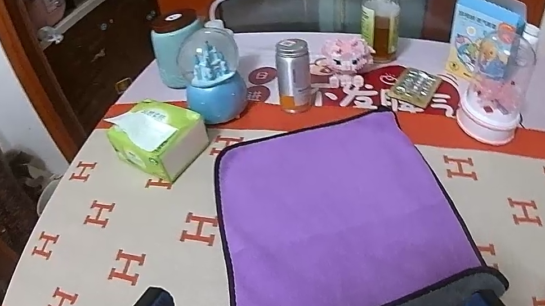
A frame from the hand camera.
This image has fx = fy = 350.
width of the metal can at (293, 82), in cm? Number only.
5.3
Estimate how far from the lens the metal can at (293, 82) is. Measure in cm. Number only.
51.2
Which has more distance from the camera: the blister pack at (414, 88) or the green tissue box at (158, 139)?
blister pack
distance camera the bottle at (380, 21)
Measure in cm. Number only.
57.7
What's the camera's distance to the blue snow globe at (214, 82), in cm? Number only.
49.4
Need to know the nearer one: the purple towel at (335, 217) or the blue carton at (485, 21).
purple towel
